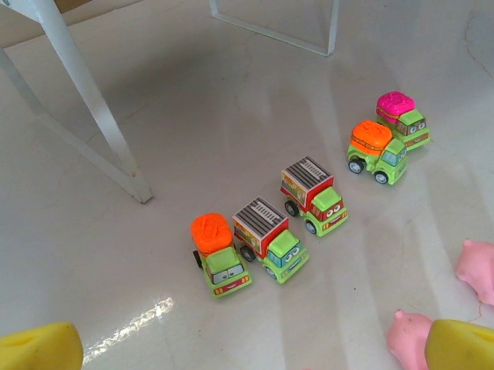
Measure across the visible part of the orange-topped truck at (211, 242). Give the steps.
Physical size ≈ 5.6 cm
Opposite edges: (200, 216), (234, 291)
Apparent size = √((234 - 200)² + (291 - 216)²) = 82 px
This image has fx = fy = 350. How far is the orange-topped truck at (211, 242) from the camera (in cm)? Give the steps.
Distance from the camera = focal length · physical size / apparent size = 350 · 5.6 / 82 = 23.9 cm
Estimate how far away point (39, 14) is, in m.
0.175
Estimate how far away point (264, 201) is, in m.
0.239
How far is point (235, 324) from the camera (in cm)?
22.6
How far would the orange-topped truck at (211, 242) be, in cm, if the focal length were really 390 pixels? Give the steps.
Distance from the camera = focal length · physical size / apparent size = 390 · 5.6 / 82 = 26.6 cm
